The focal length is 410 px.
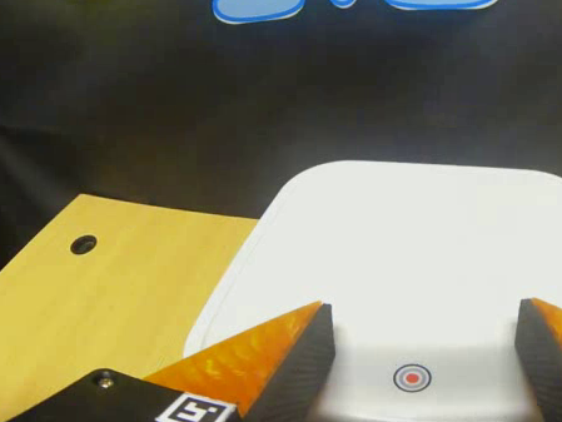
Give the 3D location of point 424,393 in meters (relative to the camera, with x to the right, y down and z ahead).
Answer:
(0.045, 0.079, 0.129)

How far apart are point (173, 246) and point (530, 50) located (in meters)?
0.619

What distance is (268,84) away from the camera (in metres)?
0.510

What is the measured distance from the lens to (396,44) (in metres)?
0.424

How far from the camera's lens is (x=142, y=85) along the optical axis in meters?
0.549

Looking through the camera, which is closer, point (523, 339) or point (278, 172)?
point (523, 339)

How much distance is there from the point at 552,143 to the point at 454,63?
202 mm

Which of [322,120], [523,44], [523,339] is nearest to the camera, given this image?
[523,339]

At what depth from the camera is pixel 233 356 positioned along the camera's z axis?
123 mm

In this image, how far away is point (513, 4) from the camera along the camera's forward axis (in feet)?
1.132

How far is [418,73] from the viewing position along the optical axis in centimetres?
44.1

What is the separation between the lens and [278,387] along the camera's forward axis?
0.345 ft

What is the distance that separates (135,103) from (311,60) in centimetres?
28.3

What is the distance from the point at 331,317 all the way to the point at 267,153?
450mm

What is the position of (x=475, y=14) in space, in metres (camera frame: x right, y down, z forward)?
(0.209, -0.257, 0.369)

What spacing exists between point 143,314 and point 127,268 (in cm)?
11.0

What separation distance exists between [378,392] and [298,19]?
1.487ft

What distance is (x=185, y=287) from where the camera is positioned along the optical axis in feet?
1.896

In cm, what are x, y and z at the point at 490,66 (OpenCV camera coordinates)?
(24.6, -19.8, 40.7)

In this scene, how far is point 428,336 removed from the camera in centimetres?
15.0

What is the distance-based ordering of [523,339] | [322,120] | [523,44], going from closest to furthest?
[523,339]
[523,44]
[322,120]

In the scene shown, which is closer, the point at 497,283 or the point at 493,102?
the point at 497,283
